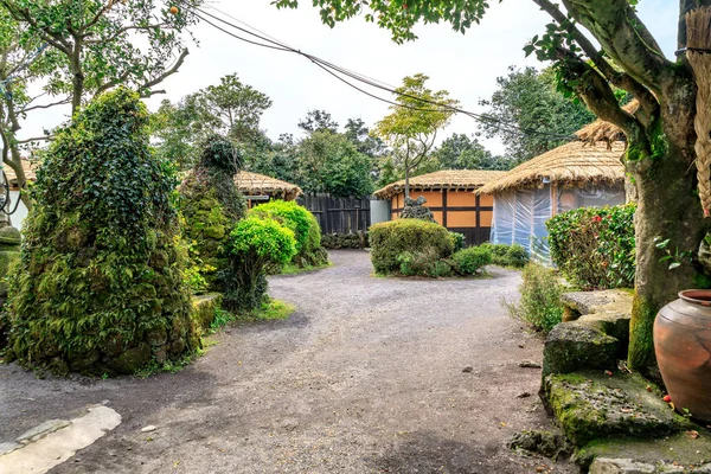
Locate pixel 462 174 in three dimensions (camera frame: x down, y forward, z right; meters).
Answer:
(-2.97, 20.00, 5.12)

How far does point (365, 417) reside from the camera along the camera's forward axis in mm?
3295

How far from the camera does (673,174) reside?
3.16 meters

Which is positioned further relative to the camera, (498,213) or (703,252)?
(498,213)

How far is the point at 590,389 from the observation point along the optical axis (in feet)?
9.63

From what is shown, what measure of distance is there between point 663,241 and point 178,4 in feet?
27.7

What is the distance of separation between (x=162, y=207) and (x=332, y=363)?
269 cm

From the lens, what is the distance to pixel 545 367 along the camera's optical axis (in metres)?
3.35

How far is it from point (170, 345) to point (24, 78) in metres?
9.86

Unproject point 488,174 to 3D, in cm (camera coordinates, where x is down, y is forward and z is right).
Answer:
(-304, 2045, 651)

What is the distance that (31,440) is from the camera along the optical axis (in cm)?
284

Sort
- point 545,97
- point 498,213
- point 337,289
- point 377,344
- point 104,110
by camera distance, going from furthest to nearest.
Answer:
point 545,97 → point 498,213 → point 337,289 → point 377,344 → point 104,110

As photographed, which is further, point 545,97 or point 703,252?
point 545,97

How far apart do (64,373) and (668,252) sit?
5.48m

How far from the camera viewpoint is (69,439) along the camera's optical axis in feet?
9.53

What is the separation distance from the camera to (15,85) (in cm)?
1011

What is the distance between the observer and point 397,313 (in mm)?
7324

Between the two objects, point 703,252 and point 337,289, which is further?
point 337,289

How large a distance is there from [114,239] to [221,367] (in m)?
1.79

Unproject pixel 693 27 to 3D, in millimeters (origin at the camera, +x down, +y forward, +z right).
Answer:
(-1428, 2861, 2310)

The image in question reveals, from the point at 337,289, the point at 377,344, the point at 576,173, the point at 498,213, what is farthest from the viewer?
the point at 498,213

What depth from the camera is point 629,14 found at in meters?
3.16

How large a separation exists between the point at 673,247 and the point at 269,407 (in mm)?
3457
